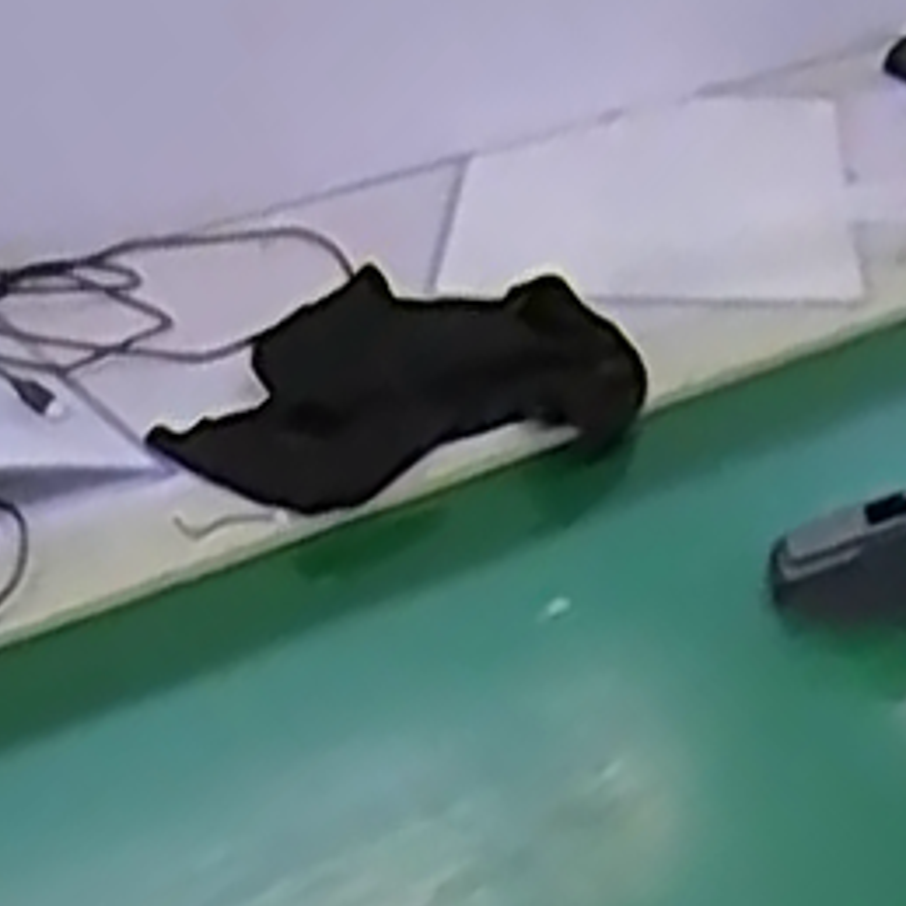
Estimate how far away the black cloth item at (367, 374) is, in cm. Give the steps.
Endpoints: (145, 446), (629, 340)
True size ≈ 21.5 cm
Size in the image = √((629 − 145)² + (446 − 340)²) = 495 px
Focal length ≈ 2090 px
Depth = focal length × true size ÷ size in the image = 2090 × 21.5 ÷ 495 = 90.8 cm
